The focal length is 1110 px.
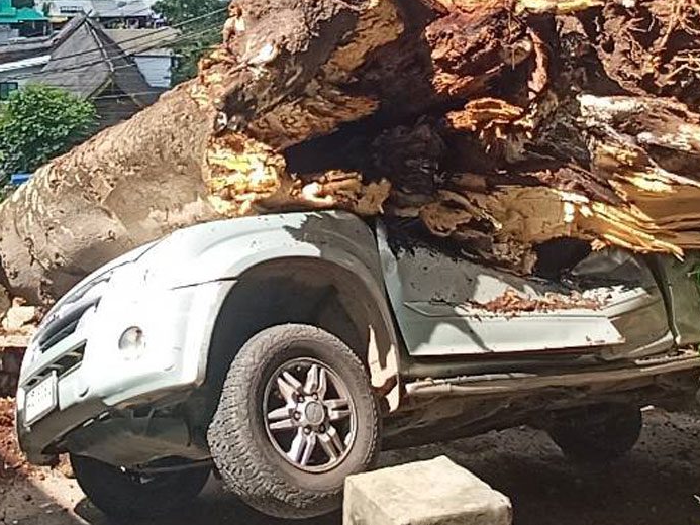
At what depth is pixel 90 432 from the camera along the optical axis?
4.65m

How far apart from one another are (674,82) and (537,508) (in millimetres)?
2342

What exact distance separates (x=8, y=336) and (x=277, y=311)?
136 inches

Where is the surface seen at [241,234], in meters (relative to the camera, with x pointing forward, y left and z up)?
(4.41, 0.43, 0.11)

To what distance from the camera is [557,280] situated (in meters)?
5.23

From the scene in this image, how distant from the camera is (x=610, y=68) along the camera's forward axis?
17.7 feet

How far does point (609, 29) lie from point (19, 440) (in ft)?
11.1

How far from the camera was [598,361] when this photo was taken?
16.5ft

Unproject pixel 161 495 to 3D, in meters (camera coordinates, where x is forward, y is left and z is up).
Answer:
(5.54, 0.93, -1.15)

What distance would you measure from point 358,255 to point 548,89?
1195 mm

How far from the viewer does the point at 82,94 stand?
3134cm

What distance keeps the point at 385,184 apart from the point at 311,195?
0.37 metres

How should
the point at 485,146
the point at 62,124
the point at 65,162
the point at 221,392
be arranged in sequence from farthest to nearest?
the point at 62,124 → the point at 65,162 → the point at 485,146 → the point at 221,392

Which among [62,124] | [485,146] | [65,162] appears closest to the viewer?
[485,146]

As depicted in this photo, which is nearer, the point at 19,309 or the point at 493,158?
the point at 493,158

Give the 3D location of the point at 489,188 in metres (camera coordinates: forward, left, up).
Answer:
(5.06, -0.64, 0.34)

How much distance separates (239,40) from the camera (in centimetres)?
462

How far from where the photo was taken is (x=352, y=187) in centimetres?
470

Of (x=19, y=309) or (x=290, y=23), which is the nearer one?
(x=290, y=23)

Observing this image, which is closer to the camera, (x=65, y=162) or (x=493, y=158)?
(x=493, y=158)

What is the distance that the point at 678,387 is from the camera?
564 cm

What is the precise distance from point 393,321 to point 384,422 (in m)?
0.45

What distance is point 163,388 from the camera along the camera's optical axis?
13.2ft
